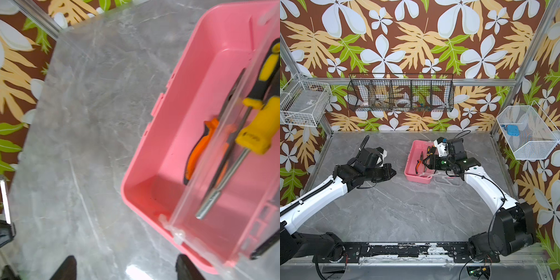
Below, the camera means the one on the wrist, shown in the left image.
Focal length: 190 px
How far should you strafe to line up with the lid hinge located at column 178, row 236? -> right: 54 millimeters
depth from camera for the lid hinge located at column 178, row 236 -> 180 millimeters
